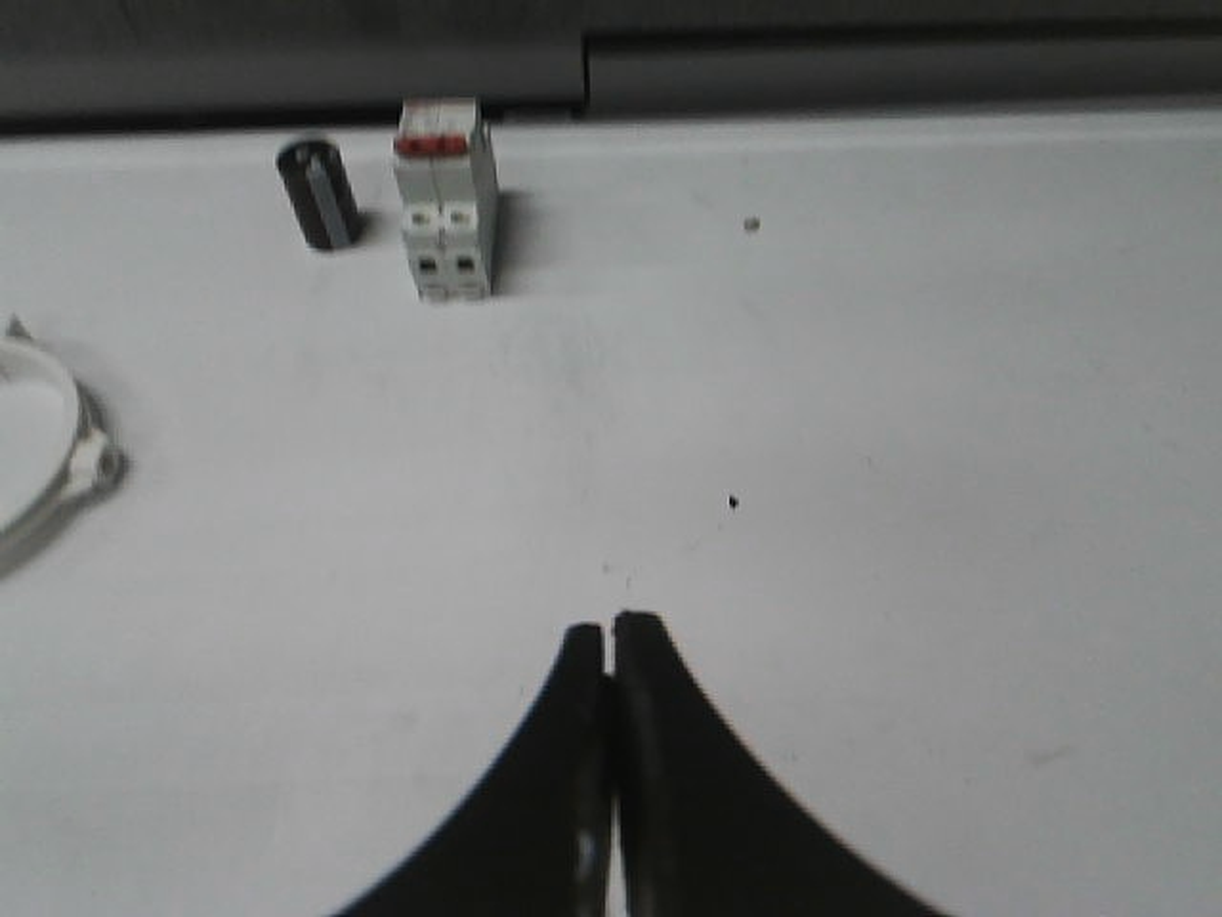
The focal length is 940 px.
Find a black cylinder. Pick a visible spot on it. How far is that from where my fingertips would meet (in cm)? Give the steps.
Where the fingertips would meet: pixel (628, 694), depth ~ 11.7 cm
Black cylinder: pixel (312, 170), depth ~ 45.0 cm
Forward = object depth - fingertip depth = 45.0 - 11.7 = 33.3 cm
Right of the fingertips ~ -14.2 cm
Down from the fingertips ~ -15.8 cm
Total distance = sqrt(forward**2 + right**2 + down**2) = sqrt(33.3**2 + (-14.2)**2 + (-15.8)**2) = 39.5 cm
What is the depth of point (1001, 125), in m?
0.527
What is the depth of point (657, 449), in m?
0.398
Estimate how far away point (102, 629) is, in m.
0.357
